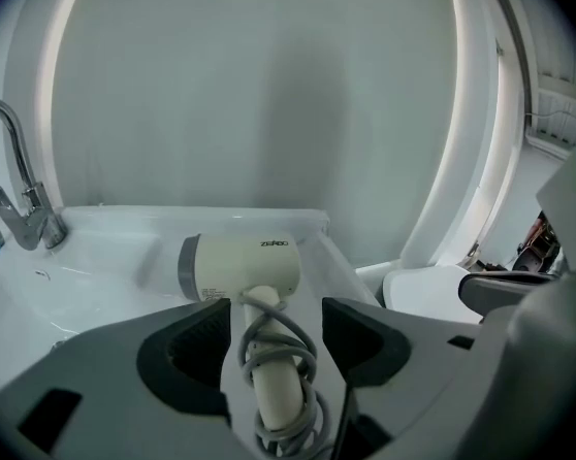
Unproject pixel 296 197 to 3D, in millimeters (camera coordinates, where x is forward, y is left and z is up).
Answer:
(429, -25, 91)

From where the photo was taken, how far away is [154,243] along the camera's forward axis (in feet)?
0.612

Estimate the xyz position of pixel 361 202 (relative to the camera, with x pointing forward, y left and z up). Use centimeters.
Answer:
(51.8, -25.8, 9.4)

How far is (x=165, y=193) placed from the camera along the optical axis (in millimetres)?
307

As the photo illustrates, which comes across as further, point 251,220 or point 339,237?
point 339,237

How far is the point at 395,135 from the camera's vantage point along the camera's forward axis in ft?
1.363

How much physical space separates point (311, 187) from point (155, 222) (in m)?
0.372

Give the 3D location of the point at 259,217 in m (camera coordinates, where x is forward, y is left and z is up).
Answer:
(0.237, 0.044, 0.020)

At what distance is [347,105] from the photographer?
327mm

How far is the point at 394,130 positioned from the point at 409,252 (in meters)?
0.735

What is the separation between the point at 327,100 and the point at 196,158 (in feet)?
1.117

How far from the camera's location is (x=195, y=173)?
0.311 m

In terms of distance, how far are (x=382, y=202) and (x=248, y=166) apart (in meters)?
0.507

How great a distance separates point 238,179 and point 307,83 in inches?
11.13

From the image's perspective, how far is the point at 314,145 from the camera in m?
0.364

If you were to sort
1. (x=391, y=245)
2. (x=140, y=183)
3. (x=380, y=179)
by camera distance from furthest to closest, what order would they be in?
(x=391, y=245), (x=380, y=179), (x=140, y=183)

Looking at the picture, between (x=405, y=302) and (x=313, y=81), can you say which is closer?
(x=313, y=81)

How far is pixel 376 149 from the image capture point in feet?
1.383

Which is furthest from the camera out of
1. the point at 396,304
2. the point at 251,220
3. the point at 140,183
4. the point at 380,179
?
the point at 380,179

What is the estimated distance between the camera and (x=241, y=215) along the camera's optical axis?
0.750 ft

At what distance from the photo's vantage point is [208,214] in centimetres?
21.7

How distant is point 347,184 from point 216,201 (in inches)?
15.00
